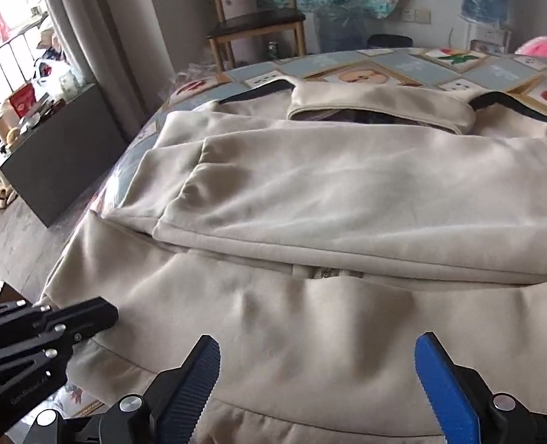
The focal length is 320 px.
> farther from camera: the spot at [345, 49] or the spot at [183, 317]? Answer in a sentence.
The spot at [345, 49] is further away.
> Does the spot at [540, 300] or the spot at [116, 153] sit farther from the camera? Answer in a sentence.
The spot at [116, 153] lies farther out.
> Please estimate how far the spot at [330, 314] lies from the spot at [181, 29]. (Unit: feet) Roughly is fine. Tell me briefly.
About 6 feet, straight-line.
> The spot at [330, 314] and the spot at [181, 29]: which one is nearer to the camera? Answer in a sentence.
The spot at [330, 314] sits closer.
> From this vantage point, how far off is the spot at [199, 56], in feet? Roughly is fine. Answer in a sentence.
It's roughly 5 feet from the lens.
